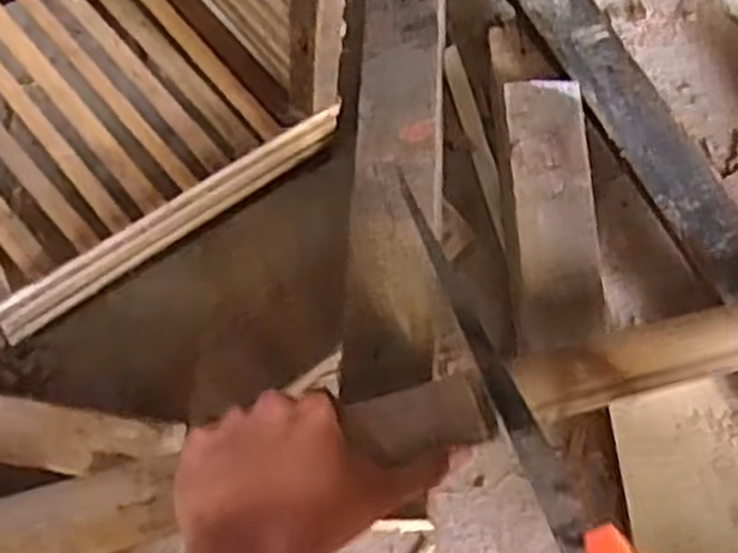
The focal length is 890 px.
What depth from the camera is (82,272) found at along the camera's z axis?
622 millimetres

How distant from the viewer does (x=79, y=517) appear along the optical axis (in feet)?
1.697

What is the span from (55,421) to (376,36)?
0.372 meters

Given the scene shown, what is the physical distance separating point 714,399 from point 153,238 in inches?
17.07

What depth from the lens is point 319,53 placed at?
604 mm

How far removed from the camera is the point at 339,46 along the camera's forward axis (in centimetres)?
61.1

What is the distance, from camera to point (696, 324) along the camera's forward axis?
0.583 meters

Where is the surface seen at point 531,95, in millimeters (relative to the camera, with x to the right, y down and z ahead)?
(128, -143, 679)

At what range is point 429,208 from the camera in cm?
65.9

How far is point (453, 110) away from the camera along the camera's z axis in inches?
29.92

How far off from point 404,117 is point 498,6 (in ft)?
0.567

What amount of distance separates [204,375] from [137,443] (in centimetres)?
8.1

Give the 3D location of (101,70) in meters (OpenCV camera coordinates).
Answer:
(-0.214, -0.170, 0.737)

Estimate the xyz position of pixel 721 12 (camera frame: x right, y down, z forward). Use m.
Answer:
(0.324, -0.243, 0.768)

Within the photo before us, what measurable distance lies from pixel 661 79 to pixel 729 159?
95mm

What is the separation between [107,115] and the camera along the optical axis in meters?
0.719

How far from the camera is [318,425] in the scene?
51.5cm
